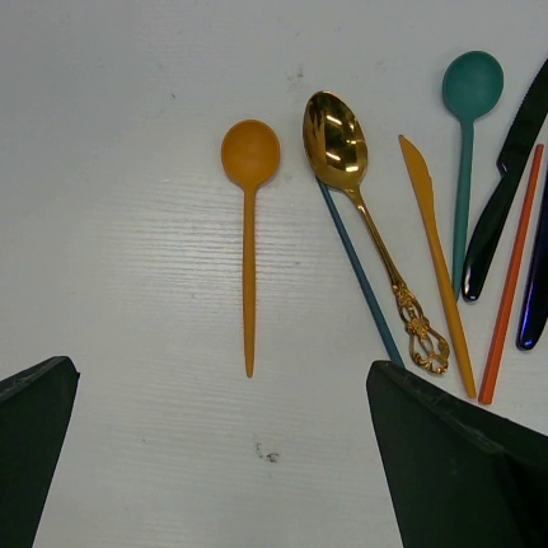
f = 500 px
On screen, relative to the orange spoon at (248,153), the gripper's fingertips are lower.
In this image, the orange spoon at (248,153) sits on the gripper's right.
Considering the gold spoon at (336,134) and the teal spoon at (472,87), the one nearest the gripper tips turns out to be the gold spoon.
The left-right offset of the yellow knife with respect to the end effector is 13.8 centimeters to the right.
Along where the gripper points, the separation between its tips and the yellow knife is 17.0 centimeters.
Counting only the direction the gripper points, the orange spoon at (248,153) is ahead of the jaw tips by 22.2 centimeters.
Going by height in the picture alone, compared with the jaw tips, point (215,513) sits lower.
